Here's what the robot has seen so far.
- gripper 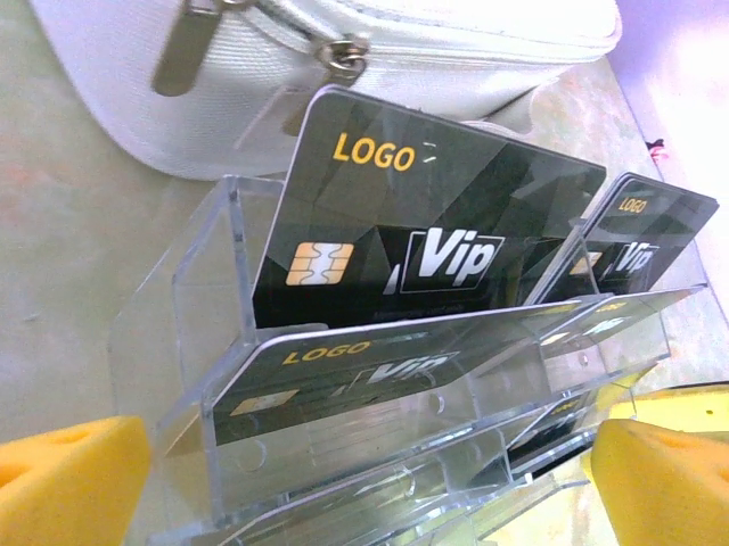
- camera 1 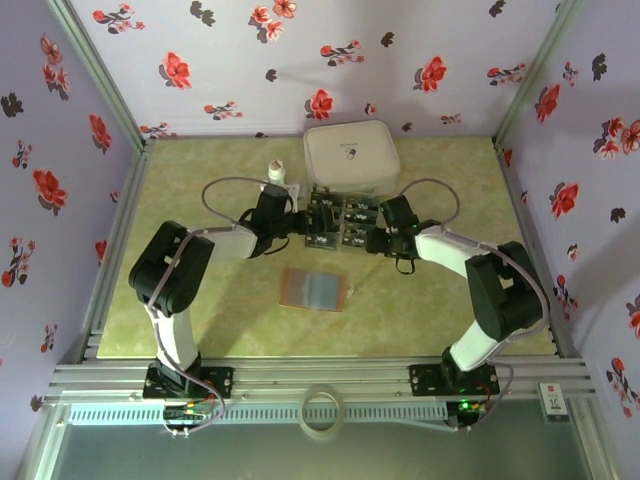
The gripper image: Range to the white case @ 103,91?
135 mm
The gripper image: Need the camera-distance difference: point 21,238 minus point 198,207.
-34 mm
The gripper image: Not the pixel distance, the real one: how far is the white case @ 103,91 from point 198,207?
46 mm
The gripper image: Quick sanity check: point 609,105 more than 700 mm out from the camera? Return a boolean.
false
